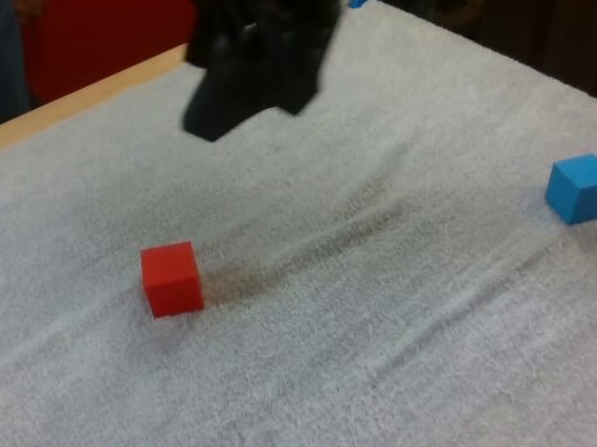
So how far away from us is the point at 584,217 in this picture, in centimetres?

60.0

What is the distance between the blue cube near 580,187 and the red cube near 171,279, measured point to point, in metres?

0.330

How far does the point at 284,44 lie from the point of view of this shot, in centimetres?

34.0

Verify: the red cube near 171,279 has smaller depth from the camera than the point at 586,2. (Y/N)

Y

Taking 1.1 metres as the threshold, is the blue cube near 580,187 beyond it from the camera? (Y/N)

N

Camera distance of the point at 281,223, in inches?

24.6

